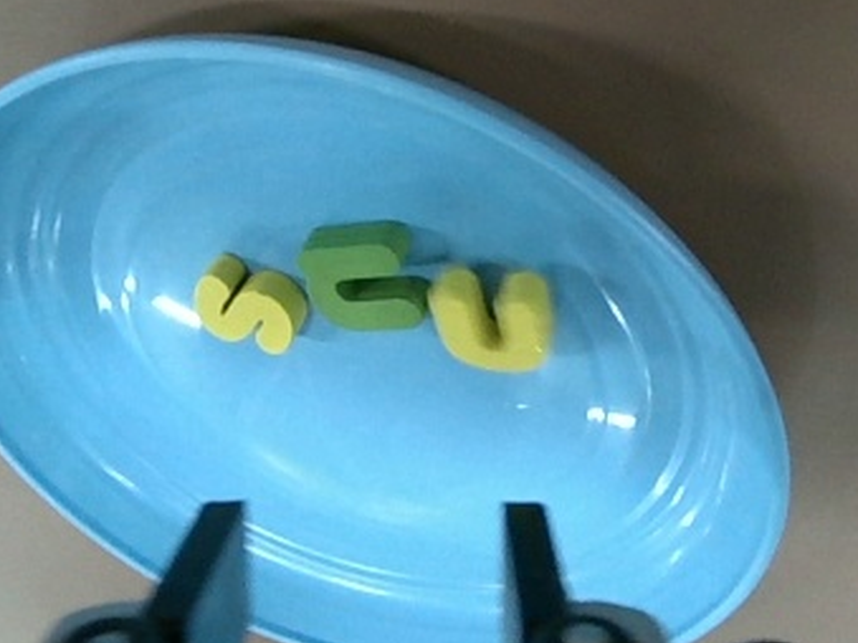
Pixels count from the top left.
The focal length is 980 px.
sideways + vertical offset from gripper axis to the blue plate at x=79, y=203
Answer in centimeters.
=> Left 6.7 centimeters; up 5.3 centimeters
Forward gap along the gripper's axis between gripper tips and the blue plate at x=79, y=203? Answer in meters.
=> 0.056 meters
